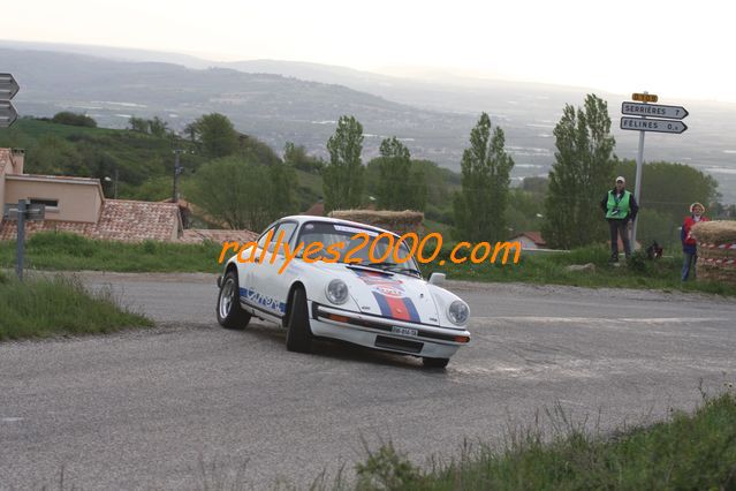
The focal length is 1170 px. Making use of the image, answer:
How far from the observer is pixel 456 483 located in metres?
6.04

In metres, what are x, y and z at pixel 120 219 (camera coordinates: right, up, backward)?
(-13.08, 1.37, -61.97)

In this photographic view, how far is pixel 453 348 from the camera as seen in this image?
11.7m

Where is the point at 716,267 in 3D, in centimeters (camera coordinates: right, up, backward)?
(719, -46, -2416)

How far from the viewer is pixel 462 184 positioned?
76.6 metres

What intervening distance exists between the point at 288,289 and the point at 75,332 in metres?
2.24

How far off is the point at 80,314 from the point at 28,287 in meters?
0.76

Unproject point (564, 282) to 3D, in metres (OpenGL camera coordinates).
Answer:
(4.00, -0.76, -23.80)

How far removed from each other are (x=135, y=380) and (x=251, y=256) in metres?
4.26

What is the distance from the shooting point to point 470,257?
25484 millimetres

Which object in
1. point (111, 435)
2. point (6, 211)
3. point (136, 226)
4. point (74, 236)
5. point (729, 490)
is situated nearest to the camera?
point (729, 490)

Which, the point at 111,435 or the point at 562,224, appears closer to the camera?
the point at 111,435

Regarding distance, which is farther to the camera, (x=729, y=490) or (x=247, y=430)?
(x=247, y=430)

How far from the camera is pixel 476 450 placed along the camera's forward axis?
25.3 feet

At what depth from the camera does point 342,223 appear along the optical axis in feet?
44.1

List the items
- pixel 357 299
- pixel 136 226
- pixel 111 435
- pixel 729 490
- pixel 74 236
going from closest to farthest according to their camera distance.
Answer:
1. pixel 729 490
2. pixel 111 435
3. pixel 357 299
4. pixel 74 236
5. pixel 136 226

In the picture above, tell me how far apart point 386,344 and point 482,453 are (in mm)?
4487

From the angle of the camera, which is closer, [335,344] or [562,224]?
[335,344]

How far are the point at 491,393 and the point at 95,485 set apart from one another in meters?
4.72

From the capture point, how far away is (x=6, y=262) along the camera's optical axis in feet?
69.8

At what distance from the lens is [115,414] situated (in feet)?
27.0

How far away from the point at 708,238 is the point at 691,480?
1855 cm

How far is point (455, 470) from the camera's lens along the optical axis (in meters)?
6.41
